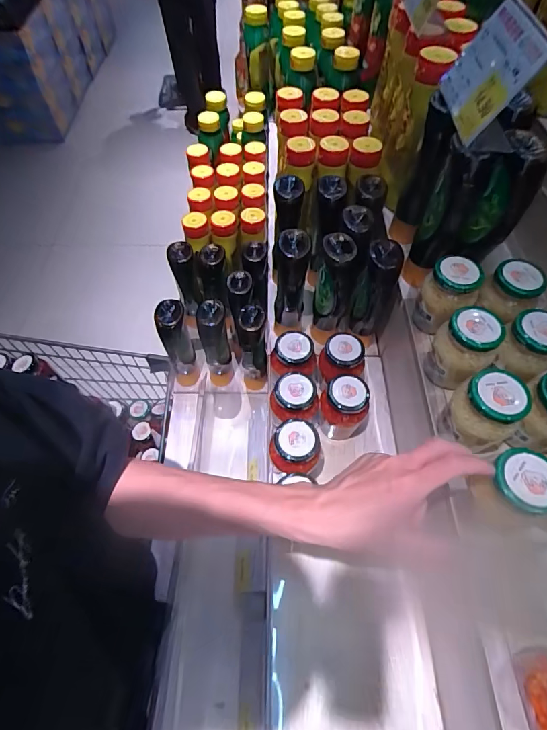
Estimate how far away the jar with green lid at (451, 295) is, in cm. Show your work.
Edge pixels: (472, 261), (421, 331)
Real size ≈ 11.4 cm
Apparent size = √((472 - 421)² + (331 - 261)²) = 87 px
Focal length ≈ 400 px
Depth = focal length · real size / apparent size = 400 · 11.4 / 87 = 52.4 cm
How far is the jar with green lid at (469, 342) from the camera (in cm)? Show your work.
Edge pixels: (494, 314), (431, 382)
Real size ≈ 11.3 cm
Apparent size = √((494 - 431)² + (382 - 314)²) = 93 px
Depth = focal length · real size / apparent size = 400 · 11.3 / 93 = 48.6 cm
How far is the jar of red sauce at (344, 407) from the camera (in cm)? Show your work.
Edge pixels: (343, 375), (343, 440)
Real size ≈ 9.8 cm
Apparent size = 440 - 375 = 65 px
Depth = focal length · real size / apparent size = 400 · 9.8 / 65 = 60.3 cm
